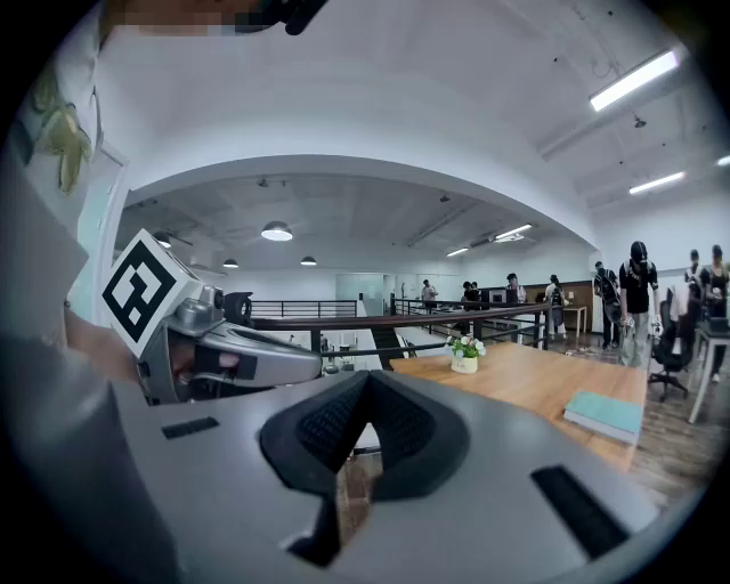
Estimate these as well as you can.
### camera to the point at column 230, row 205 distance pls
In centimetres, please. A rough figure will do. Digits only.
295

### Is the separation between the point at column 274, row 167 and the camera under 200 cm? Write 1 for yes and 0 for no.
1

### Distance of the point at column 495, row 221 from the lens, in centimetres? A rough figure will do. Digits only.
403

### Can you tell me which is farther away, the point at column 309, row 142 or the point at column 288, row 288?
point at column 288, row 288

